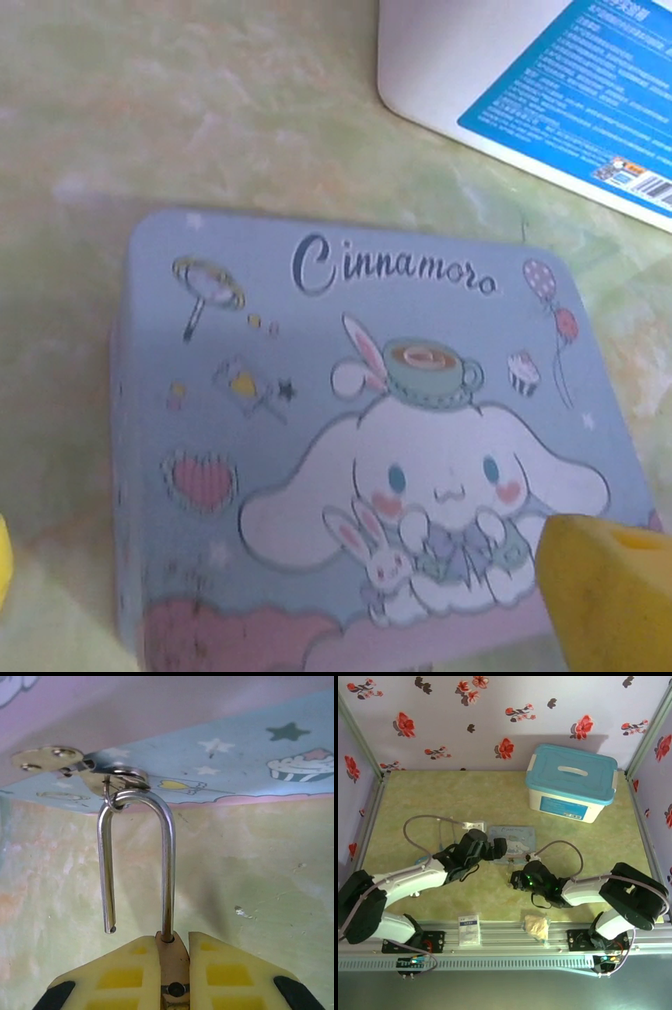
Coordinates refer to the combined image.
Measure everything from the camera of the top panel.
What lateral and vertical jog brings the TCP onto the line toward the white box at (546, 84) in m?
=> right 0.146 m; up 0.047 m
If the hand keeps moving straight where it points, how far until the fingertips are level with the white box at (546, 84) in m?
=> ~0.257 m
